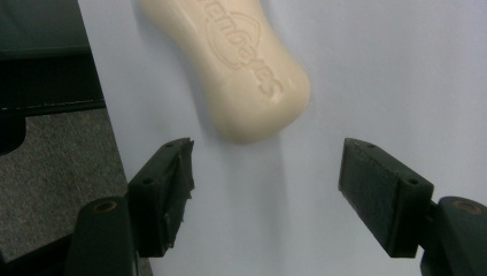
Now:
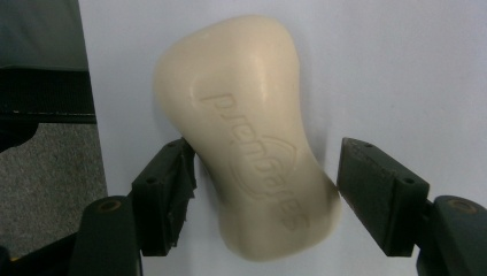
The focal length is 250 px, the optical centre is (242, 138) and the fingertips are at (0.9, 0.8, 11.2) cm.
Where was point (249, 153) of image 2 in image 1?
[222, 28]
